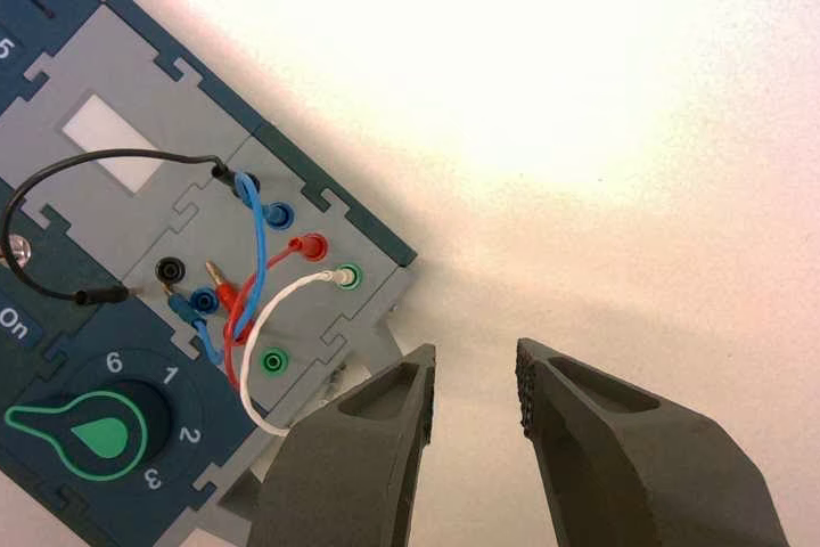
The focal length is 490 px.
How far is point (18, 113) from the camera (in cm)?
24.1
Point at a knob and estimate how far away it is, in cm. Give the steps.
Position in the image: (105, 430)
Edges: (82, 394), (102, 481)
Size in pixels = √((102 − 82)² + (481 − 394)²) = 89 px
Physical size ≈ 4.1 cm
Depth = focal length × physical size ÷ size in pixels = 490 × 4.1 ÷ 89 = 22.6 cm
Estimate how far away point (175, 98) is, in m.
0.24
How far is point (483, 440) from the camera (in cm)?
33.5
